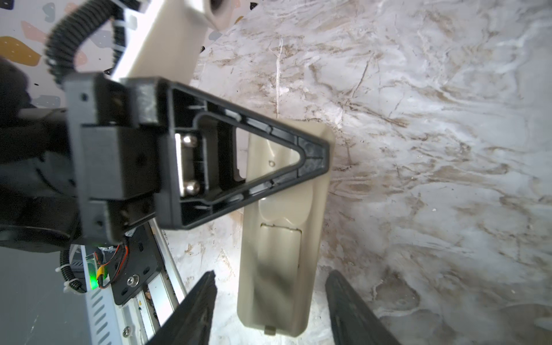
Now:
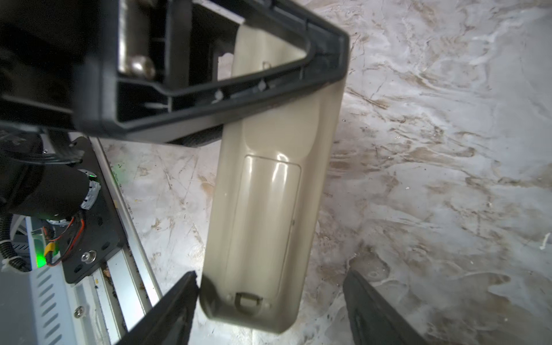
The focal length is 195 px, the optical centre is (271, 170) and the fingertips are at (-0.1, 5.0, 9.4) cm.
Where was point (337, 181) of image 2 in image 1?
[358, 204]
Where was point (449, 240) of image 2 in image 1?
[485, 266]
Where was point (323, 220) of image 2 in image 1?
[347, 245]
